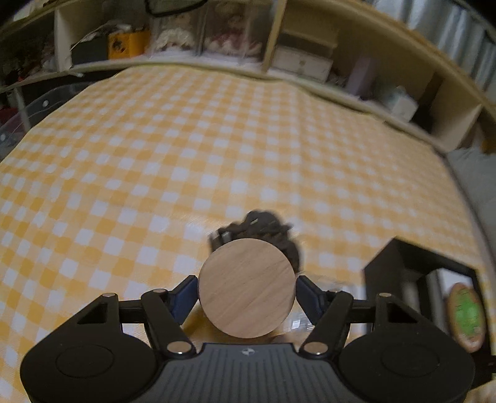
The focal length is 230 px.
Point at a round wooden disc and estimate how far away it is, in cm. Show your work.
Location: (247, 280)
Endpoints: (247, 238), (247, 338)
Size in pixels = 338 - 238 = 100 px
Actual size ≈ 5.9 cm
Distance = focal length * actual size / size in pixels = 230 * 5.9 / 100 = 13.6 cm
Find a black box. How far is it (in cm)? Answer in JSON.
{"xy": [415, 263], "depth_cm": 23.0}
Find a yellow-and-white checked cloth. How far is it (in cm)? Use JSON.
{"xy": [114, 192], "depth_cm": 24.0}
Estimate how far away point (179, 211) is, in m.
0.249
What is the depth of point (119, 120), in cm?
31.1
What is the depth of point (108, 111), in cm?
32.1
